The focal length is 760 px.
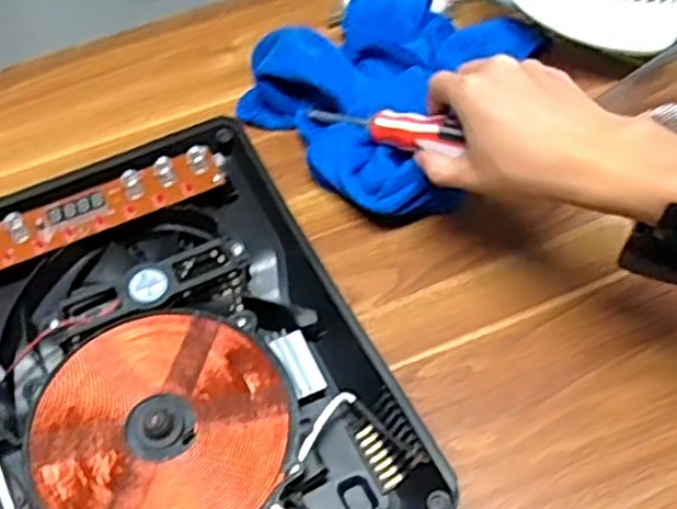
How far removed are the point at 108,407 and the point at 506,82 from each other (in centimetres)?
30.8

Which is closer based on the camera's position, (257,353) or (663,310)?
(257,353)

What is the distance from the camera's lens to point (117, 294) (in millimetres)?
502

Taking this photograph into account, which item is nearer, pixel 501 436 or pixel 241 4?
pixel 501 436

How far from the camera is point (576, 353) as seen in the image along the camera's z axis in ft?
1.731

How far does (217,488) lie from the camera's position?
419 millimetres

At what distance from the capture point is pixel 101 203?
535 millimetres

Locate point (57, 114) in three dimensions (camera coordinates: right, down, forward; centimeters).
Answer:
(-25.5, -12.6, 68.4)

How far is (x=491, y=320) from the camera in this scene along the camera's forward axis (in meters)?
0.537

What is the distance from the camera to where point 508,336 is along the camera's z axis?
0.529m

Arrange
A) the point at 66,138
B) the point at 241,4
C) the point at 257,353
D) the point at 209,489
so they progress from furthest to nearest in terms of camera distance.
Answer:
1. the point at 241,4
2. the point at 66,138
3. the point at 257,353
4. the point at 209,489

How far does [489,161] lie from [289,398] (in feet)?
0.623

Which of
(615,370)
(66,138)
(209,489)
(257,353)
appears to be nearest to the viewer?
(209,489)

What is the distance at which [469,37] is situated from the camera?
700mm

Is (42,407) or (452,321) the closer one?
(42,407)

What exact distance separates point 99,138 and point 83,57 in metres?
0.120

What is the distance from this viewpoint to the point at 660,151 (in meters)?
0.427

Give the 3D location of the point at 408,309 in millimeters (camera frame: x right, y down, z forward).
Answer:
(49, 40, 546)

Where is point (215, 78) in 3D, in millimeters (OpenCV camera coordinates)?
(-112, -157, 690)

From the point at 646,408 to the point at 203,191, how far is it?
0.335 metres

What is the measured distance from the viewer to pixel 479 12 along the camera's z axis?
74.3 centimetres

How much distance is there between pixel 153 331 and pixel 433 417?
0.624ft
